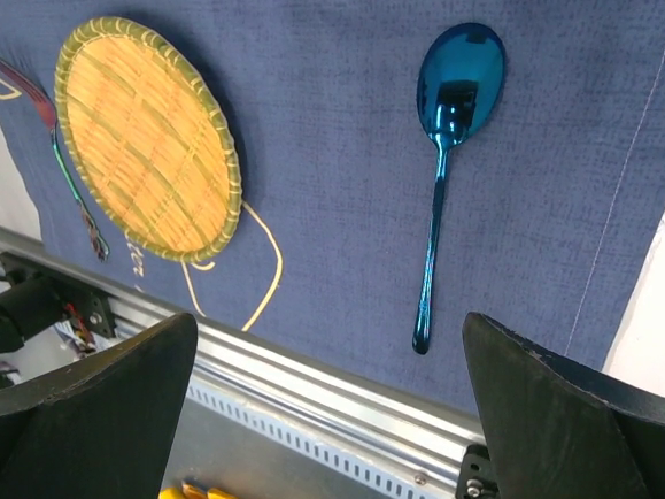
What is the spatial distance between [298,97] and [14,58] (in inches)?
11.19

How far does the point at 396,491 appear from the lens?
0.406 meters

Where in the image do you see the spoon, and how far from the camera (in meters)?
(459, 92), 0.214 meters

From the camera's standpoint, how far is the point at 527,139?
0.704 feet

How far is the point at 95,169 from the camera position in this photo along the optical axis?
0.380 meters

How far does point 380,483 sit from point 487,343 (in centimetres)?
34.4

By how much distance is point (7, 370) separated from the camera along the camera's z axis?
0.822m

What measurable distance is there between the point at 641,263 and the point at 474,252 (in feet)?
0.266

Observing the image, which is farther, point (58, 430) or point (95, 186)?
point (95, 186)

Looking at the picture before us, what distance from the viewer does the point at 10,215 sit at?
53.2cm

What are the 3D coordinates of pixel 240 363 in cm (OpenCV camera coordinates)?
(-9.0, 11.2, 44.1)

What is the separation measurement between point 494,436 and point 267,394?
1.160 feet

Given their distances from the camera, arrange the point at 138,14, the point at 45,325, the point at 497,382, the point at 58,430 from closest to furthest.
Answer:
the point at 58,430 < the point at 497,382 < the point at 138,14 < the point at 45,325

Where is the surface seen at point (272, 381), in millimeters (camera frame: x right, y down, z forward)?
(-57, 125, 427)

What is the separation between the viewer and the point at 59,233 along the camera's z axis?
490 mm

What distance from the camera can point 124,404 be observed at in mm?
99

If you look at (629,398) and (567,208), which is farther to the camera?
(567,208)

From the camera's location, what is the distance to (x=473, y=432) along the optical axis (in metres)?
0.330
